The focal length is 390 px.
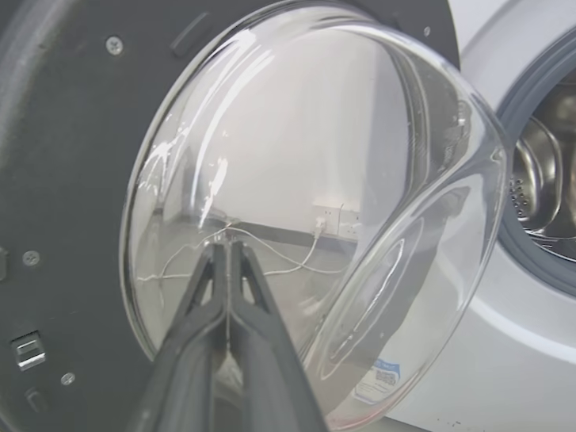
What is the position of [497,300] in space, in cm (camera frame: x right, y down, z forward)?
(27.5, 11.3, 55.0)

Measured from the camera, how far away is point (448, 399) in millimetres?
620

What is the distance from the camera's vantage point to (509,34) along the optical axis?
43.9cm

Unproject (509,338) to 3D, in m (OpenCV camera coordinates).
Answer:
(0.290, 0.162, 0.545)

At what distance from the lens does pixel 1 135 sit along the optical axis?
110 millimetres

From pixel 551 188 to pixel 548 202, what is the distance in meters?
0.030

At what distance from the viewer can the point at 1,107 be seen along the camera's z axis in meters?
0.110

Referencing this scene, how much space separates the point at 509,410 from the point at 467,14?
532 millimetres

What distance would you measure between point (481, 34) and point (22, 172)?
0.467 meters

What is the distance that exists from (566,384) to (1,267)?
2.168 feet

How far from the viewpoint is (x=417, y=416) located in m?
0.657

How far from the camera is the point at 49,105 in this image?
11.7 cm

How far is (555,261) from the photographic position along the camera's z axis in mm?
515

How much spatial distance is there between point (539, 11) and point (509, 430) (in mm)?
561

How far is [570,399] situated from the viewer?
549 millimetres

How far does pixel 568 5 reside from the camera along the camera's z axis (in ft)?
1.358

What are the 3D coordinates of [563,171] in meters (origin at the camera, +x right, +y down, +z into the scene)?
(0.522, -0.084, 0.806)
